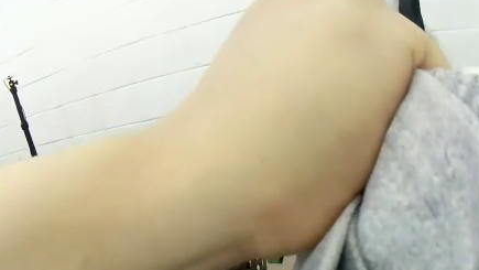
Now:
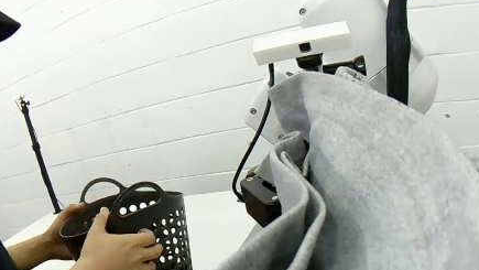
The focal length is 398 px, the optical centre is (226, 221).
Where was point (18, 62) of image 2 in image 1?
[6, 41]
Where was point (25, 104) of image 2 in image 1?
[14, 83]
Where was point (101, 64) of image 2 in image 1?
[89, 41]
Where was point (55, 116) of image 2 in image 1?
[44, 94]
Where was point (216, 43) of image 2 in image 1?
[203, 19]
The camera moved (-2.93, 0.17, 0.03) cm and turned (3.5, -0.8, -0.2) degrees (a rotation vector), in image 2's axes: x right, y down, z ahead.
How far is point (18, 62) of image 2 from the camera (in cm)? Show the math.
In image 1: (6, 41)
Lens distortion: too large to triangulate
Estimated depth ≈ 201.6 cm
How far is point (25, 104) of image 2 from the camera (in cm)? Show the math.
In image 1: (14, 83)
Lens distortion: too large to triangulate
Estimated depth ≈ 166.2 cm
